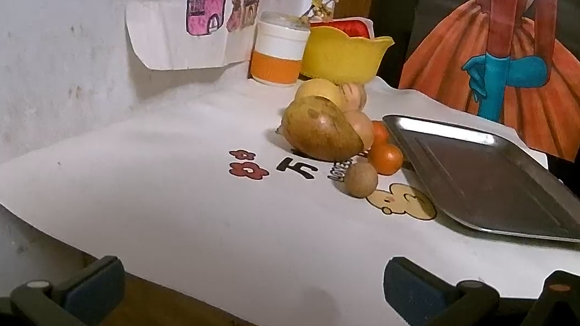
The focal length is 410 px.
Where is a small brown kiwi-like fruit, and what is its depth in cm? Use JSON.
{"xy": [361, 178], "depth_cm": 29.6}
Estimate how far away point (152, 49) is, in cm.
35.6
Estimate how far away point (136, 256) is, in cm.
19.5
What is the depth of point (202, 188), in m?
0.273
